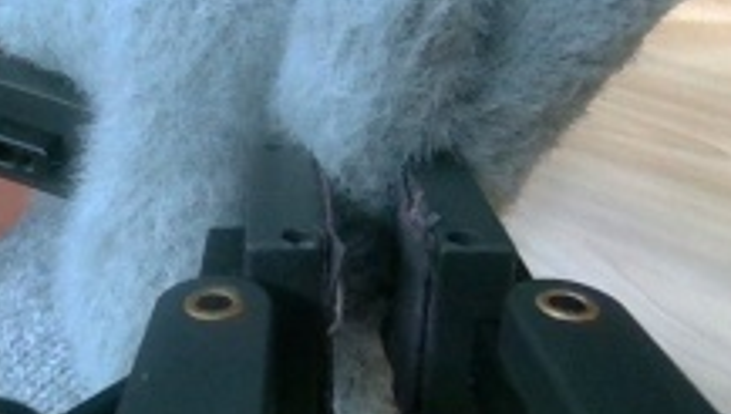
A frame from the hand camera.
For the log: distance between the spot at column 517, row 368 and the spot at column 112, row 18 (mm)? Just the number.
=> 87
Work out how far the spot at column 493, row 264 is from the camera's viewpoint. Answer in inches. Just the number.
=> 3.0
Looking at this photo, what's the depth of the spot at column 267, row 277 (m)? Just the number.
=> 0.074
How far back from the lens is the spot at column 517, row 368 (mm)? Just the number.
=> 68
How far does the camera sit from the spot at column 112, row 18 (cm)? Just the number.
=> 11.7
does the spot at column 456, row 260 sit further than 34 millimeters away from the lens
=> Yes.
